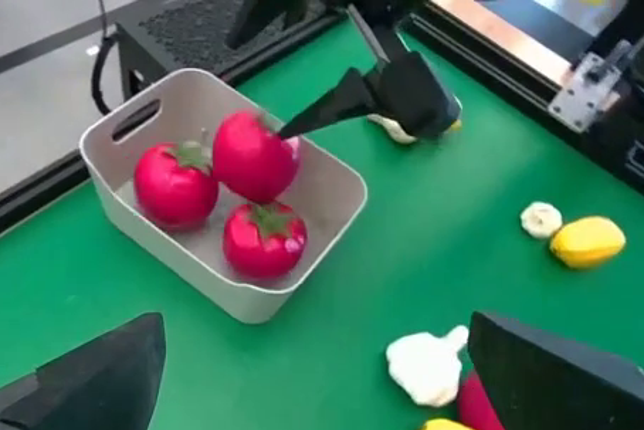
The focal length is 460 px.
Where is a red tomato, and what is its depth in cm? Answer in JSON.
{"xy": [264, 240], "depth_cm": 34.8}
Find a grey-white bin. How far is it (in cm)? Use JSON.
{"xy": [324, 193], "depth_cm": 40.4}
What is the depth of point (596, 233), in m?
0.458
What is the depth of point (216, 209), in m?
0.422
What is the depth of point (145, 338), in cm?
9.5
